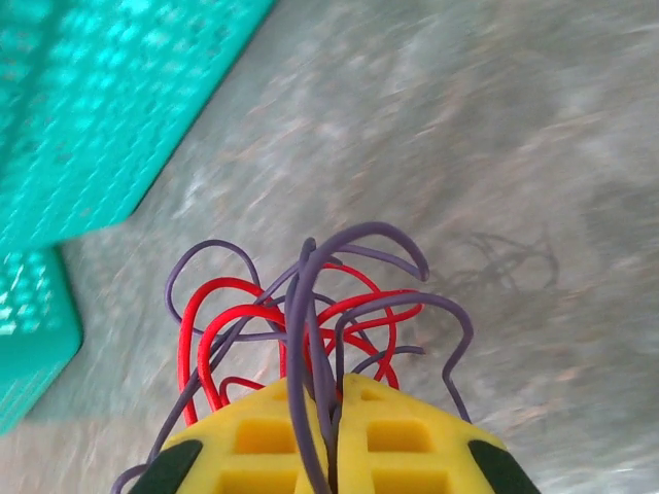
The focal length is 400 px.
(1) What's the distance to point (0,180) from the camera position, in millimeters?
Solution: 149 millimeters.
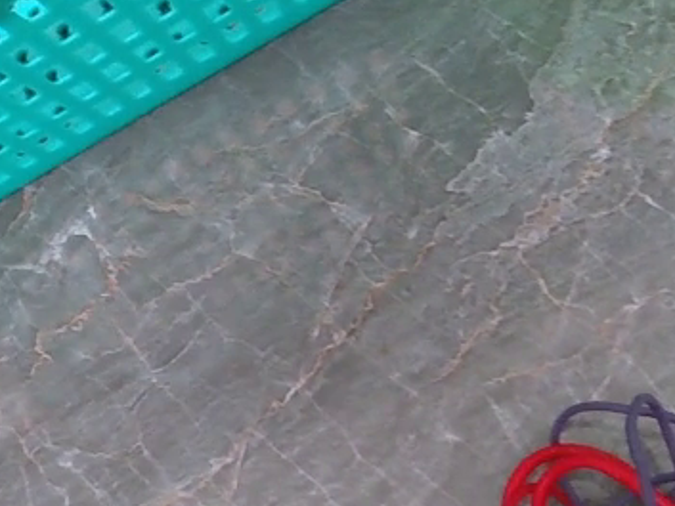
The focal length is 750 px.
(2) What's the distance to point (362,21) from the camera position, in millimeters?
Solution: 222 millimeters.
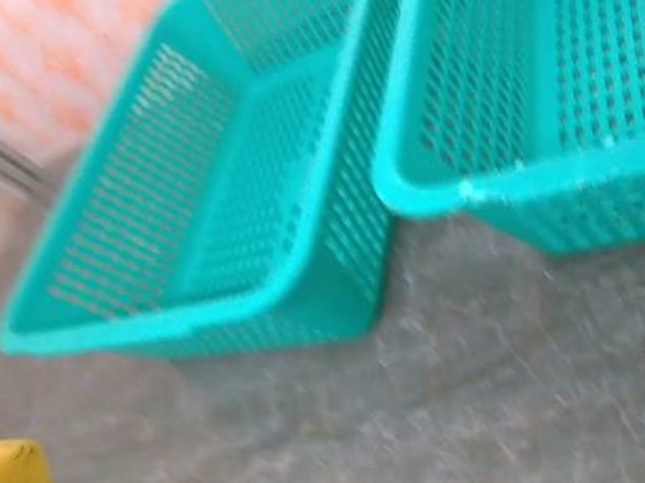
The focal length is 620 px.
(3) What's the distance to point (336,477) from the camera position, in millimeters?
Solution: 323 millimeters.
